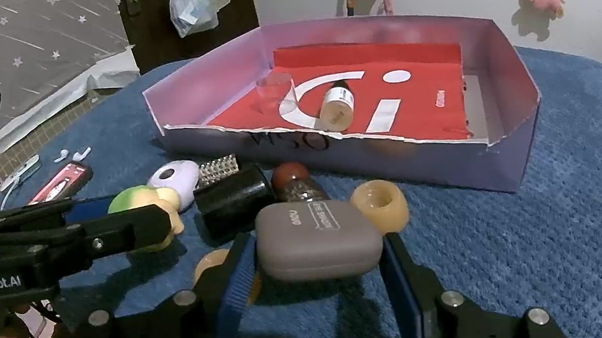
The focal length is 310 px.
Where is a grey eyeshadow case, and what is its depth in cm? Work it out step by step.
Position in the image: (306, 240)
Opposite edges: (257, 243), (381, 237)
Size in the image = √((381 - 257)² + (243 - 237)²) = 124 px
Real size ≈ 4.5 cm
Distance from the camera = focal length × real size / size in the image = 310 × 4.5 / 124 = 11.2 cm
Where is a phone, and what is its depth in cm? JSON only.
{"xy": [72, 174], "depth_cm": 28.1}
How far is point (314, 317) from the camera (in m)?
0.134
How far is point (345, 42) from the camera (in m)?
0.374
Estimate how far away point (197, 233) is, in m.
0.193
